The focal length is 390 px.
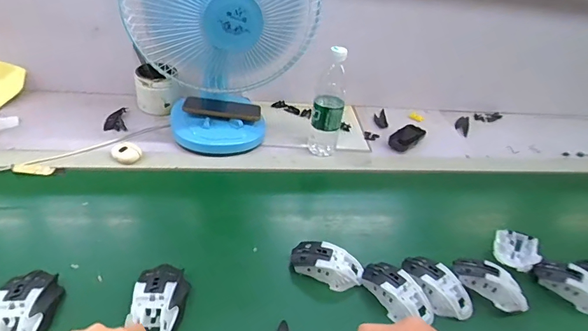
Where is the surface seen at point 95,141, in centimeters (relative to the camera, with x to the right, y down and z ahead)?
(-40.6, -4.9, 80.1)

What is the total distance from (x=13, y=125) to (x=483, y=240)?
1032mm

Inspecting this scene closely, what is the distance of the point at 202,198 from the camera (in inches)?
29.46

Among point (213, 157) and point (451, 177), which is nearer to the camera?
point (213, 157)

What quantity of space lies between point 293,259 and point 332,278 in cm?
6.7

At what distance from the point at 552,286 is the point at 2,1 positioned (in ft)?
4.00

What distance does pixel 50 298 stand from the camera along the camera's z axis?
0.52m

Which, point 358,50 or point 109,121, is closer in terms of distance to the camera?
point 109,121

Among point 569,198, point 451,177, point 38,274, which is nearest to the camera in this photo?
point 38,274

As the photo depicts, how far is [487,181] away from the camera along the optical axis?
985 millimetres

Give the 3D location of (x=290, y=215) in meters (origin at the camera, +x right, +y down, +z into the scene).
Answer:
(-0.007, 0.095, 0.746)

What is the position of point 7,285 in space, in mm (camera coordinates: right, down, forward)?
(-368, 154, 505)

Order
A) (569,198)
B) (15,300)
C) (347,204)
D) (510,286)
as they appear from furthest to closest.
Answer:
(569,198) → (347,204) → (510,286) → (15,300)

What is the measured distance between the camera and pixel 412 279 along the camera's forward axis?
59.6 centimetres

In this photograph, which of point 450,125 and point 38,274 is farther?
point 450,125

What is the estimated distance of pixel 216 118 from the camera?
823mm

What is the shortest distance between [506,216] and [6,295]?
3.755ft

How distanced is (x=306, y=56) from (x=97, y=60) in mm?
875

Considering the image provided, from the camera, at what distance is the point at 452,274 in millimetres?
617

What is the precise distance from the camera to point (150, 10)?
614 mm

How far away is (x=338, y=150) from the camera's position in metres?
0.90

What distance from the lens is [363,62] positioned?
166.9 cm

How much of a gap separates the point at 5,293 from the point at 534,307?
0.76 meters
